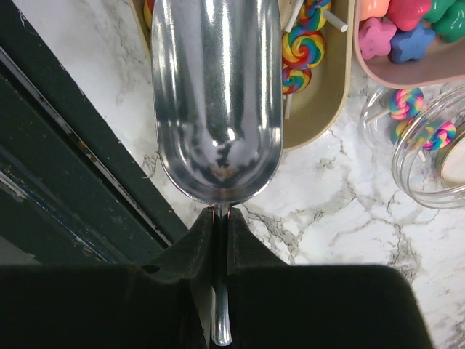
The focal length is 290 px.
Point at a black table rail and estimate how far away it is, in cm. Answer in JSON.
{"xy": [65, 167], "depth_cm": 23.0}
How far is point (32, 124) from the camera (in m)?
0.21
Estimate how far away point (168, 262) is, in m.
0.08
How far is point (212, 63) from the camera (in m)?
0.11
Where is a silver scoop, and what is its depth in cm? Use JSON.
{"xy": [216, 94], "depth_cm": 11.7}
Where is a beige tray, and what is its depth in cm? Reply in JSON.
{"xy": [319, 109], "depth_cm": 18.1}
